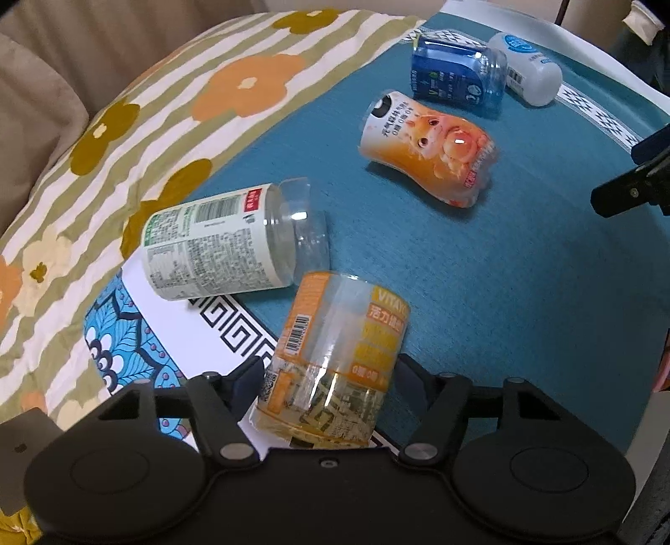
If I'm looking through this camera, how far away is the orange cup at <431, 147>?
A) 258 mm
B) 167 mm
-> B) 167 mm
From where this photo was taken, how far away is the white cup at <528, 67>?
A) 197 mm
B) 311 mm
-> A) 197 mm
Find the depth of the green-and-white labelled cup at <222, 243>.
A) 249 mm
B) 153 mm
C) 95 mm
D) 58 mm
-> B) 153 mm
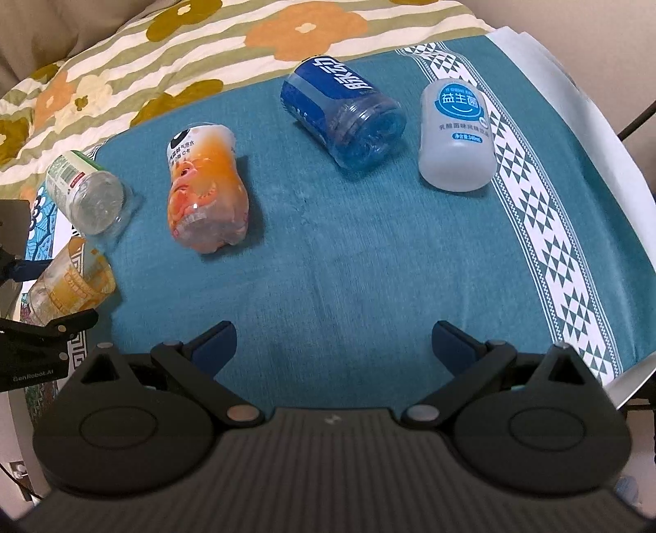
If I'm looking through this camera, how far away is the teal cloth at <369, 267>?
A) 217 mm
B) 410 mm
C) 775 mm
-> A) 217 mm
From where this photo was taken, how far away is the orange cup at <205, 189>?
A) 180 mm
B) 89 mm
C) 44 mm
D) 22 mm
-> A) 180 mm
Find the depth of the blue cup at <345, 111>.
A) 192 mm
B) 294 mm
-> A) 192 mm
